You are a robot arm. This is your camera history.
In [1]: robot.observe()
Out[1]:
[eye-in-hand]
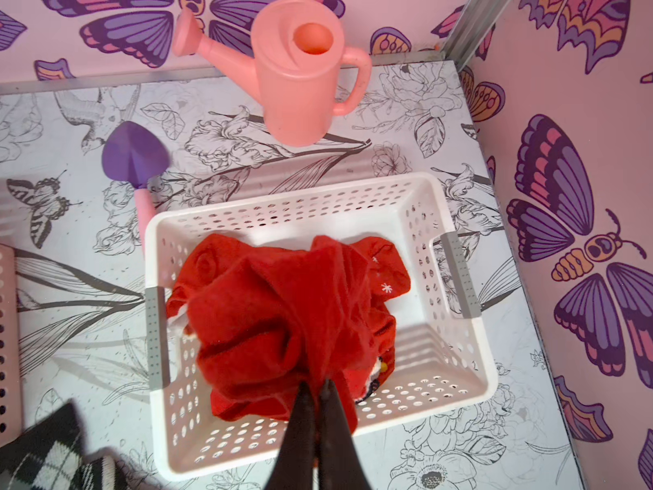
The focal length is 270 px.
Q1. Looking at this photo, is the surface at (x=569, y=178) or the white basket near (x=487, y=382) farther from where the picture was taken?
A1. The surface at (x=569, y=178)

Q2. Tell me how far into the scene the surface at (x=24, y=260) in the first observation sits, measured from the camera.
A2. 12.0 in

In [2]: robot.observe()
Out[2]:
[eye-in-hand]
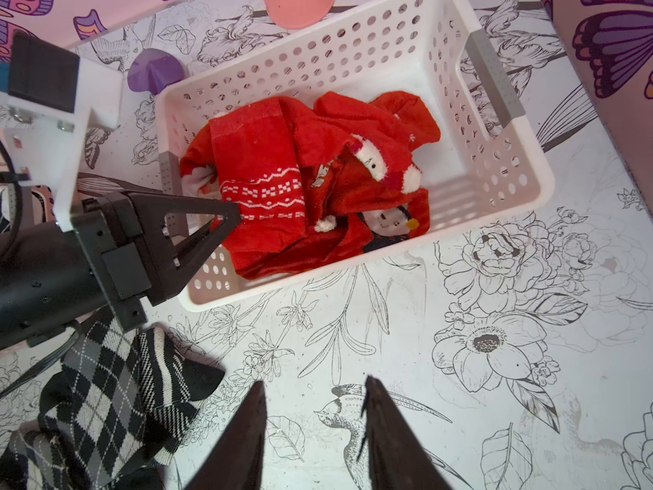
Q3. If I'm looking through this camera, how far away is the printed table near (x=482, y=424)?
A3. 10.0 in

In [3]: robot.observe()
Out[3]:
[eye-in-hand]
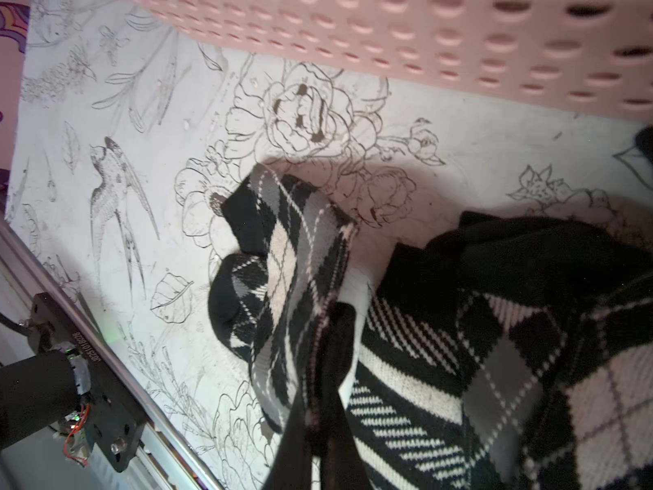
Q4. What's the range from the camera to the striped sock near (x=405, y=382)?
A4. 5.1 in

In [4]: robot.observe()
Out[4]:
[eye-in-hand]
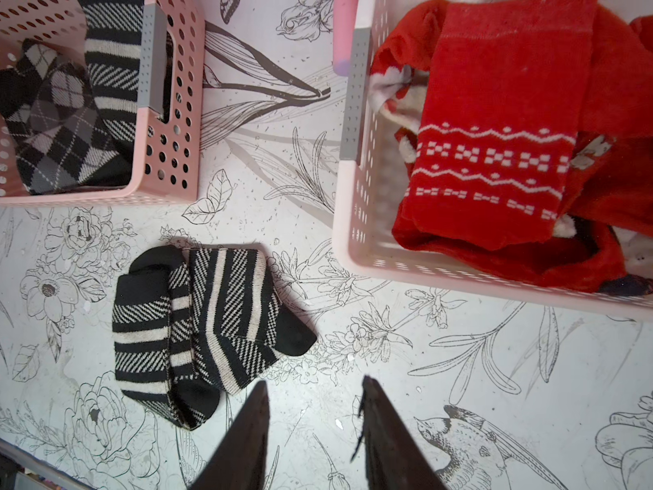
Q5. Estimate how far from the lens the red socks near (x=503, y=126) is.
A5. 6.2 in

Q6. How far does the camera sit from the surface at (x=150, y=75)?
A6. 8.1 in

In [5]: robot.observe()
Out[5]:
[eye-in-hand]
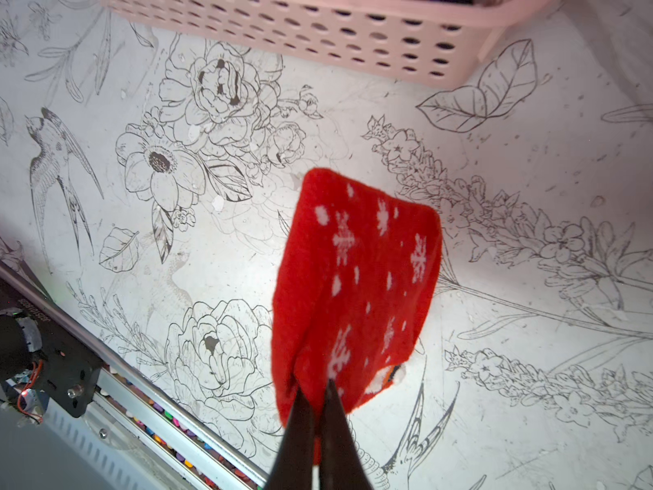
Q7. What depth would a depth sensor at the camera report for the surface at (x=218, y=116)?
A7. 8.3 in

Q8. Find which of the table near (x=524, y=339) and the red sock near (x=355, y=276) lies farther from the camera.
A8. The table

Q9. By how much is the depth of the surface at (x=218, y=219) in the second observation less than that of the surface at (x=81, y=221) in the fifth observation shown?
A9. 1.9 in

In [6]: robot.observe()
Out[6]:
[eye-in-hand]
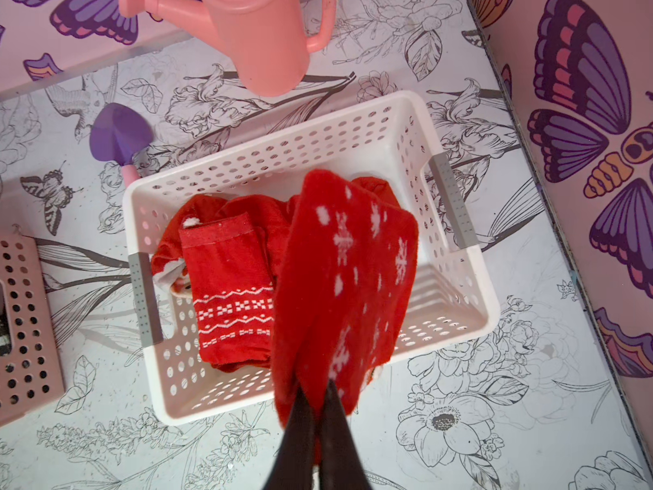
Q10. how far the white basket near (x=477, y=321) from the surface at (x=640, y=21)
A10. 10.1 in

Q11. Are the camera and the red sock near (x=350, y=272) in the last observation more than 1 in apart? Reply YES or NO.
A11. YES

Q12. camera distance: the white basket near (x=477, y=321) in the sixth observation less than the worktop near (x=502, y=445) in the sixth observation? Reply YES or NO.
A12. YES

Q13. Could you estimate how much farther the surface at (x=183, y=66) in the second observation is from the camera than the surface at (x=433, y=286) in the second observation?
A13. 3.6 in

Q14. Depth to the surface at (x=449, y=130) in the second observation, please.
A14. 11.8 in

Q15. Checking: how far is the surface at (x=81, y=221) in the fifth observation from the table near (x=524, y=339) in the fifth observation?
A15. 15.0 in

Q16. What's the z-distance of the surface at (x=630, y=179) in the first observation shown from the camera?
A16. 10.9 in

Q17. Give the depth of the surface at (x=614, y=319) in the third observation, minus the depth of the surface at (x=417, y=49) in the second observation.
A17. -8.1 in

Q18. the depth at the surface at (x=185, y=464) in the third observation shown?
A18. 9.2 in

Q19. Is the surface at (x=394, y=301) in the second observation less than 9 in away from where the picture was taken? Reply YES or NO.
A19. NO

